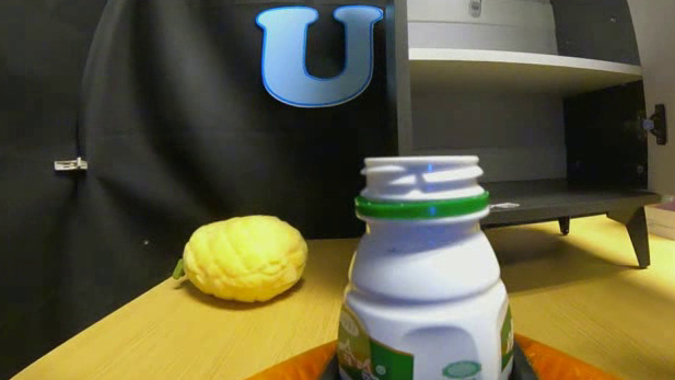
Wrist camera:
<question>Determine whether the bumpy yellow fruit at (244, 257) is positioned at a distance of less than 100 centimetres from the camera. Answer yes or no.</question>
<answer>Yes</answer>
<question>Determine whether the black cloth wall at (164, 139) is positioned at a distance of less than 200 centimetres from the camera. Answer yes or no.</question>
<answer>Yes</answer>
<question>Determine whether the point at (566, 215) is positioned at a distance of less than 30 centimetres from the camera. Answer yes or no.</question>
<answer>No</answer>
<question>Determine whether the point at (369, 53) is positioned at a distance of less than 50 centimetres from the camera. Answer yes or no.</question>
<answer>No</answer>
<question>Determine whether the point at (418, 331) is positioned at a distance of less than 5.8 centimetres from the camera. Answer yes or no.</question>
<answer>No</answer>
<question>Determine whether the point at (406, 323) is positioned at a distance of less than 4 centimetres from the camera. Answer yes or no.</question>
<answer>No</answer>
